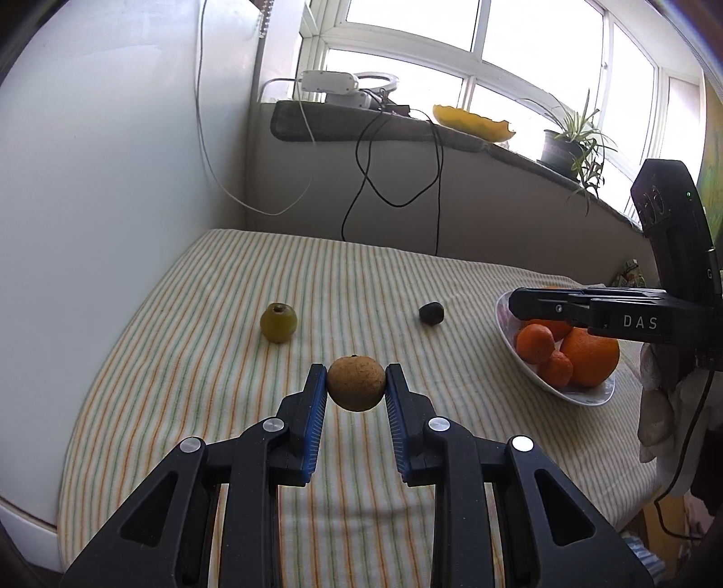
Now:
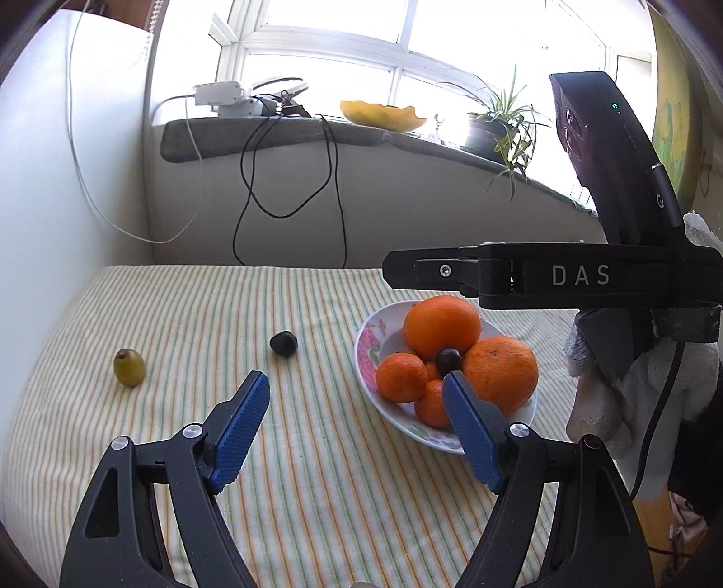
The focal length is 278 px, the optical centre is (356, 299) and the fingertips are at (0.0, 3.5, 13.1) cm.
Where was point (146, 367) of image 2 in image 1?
[296, 324]
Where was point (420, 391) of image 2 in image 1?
[549, 354]
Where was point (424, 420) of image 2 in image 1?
[546, 380]
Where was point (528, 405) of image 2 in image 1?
[608, 381]
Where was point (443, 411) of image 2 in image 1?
[563, 372]
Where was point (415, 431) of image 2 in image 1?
[548, 386]
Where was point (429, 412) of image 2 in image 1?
[551, 373]
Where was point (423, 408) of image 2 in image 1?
[547, 369]
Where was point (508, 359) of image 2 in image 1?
[603, 339]
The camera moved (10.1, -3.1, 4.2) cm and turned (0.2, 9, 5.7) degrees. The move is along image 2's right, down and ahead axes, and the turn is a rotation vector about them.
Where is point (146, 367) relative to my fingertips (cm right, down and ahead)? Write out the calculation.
In image 1: (296, 324)
Lens distortion: too large to triangulate
Depth ~ 19.5 cm
Right of the camera ~ -19.2 cm
Down from the camera ~ 6.2 cm
Offset = (right, down, depth) - fingertips = (-19.2, 6.2, 19.5) - (0.0, 3.5, 13.1) = (-19.2, 2.7, 6.4) cm
Would the fingertips close on that exact spot? no
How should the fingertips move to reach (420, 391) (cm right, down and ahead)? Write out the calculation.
In image 1: (549, 354)
Lens distortion: too large to triangulate
Depth ~ 18.8 cm
Right of the camera ~ 4.6 cm
Down from the camera ~ 6.6 cm
Offset = (right, down, depth) - fingertips = (4.6, 6.6, 18.8) - (0.0, 3.5, 13.1) = (4.6, 3.1, 5.7) cm
Would the fingertips close on that exact spot? no
